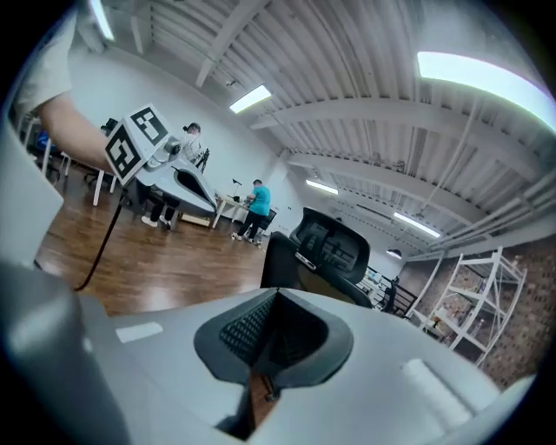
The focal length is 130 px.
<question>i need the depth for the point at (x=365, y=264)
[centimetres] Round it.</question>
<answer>Close to 37 centimetres.</answer>
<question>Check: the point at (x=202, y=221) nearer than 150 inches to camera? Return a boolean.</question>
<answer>true</answer>
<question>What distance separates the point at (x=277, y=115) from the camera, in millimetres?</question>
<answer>2341 millimetres.</answer>
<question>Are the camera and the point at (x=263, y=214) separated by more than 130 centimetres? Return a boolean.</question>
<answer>true</answer>
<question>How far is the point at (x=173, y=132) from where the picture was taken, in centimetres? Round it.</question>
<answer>About 213 centimetres from the camera.</answer>
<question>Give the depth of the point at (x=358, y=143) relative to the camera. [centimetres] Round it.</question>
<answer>Approximately 216 centimetres.</answer>
